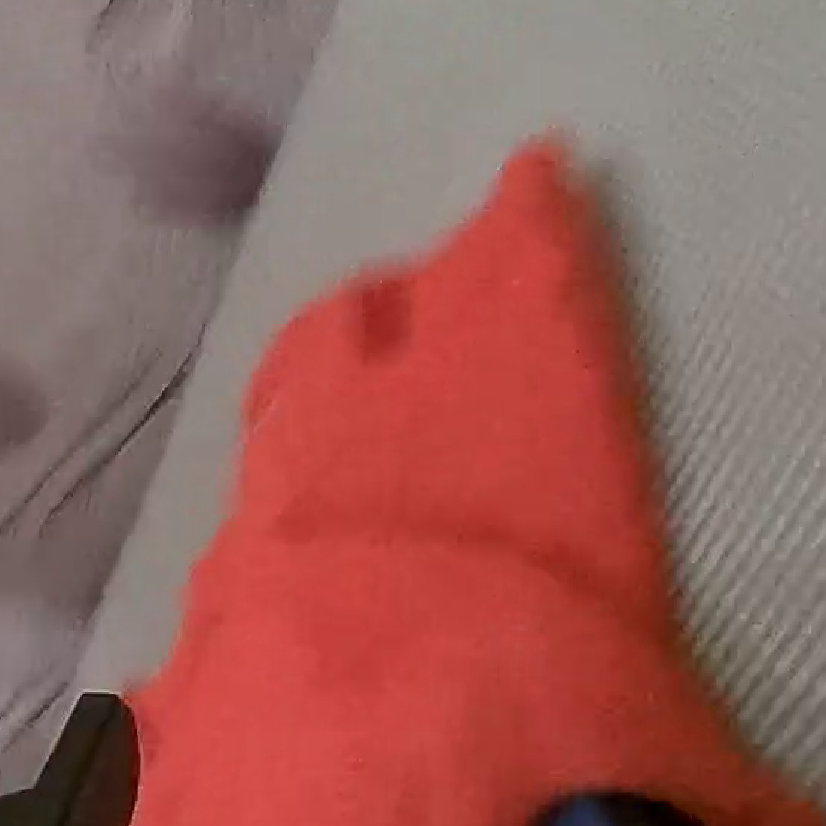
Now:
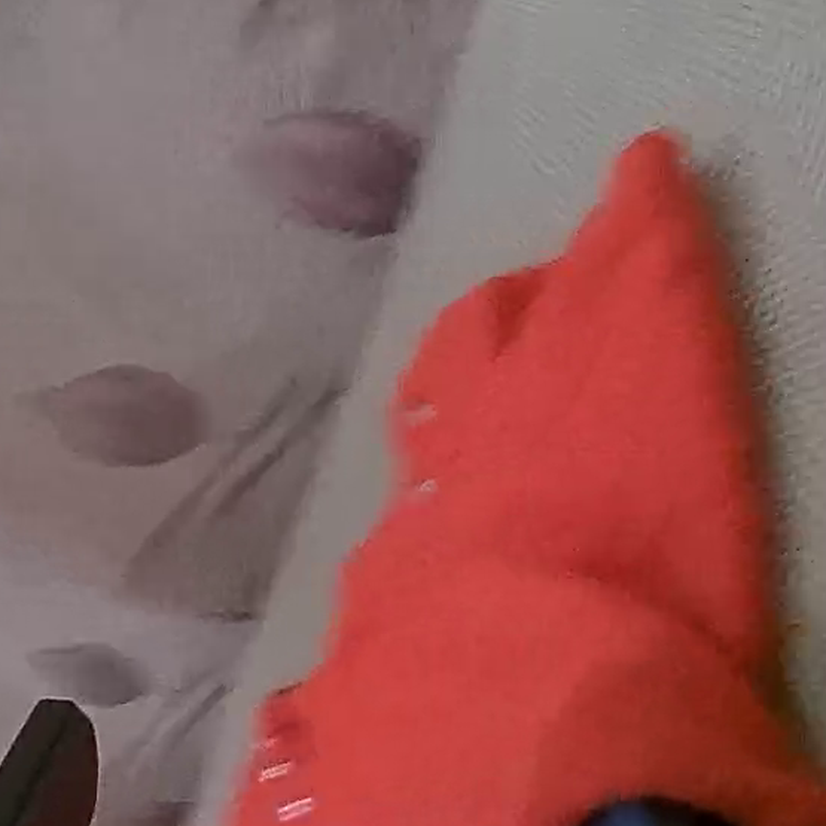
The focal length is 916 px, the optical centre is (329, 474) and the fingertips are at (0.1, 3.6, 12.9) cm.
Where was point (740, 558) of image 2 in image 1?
[642, 558]
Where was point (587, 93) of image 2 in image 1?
[453, 88]
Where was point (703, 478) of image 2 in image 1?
[602, 481]
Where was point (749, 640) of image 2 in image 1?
[660, 638]
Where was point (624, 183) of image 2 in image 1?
[508, 184]
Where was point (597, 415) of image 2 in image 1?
[476, 406]
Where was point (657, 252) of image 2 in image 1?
[540, 244]
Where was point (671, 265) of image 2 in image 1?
[555, 258]
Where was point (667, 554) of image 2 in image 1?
[573, 554]
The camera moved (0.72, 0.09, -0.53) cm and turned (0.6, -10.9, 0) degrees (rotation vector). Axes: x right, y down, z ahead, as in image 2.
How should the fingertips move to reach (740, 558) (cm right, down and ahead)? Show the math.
Same point in image 1: (642, 558)
Lens distortion: too large to triangulate
Depth: about 13.0 cm
Right of the camera: about 6.3 cm
Down from the camera: about 1.3 cm
From the fingertips = (right, down, depth) - fingertips = (6.3, 1.3, 13.0) - (0.1, 3.6, 12.9) = (6.2, -2.3, 0.1) cm
Between the fingers? no
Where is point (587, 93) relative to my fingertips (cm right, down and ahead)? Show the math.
Same point in image 1: (453, 88)
Lens distortion: too large to triangulate
Depth: about 23.2 cm
Right of the camera: about 7.2 cm
Down from the camera: about -10.6 cm
From the fingertips = (right, down, depth) - fingertips = (7.2, -10.6, 23.2) - (0.1, 3.6, 12.9) = (7.1, -14.2, 10.3) cm
Between the fingers? no
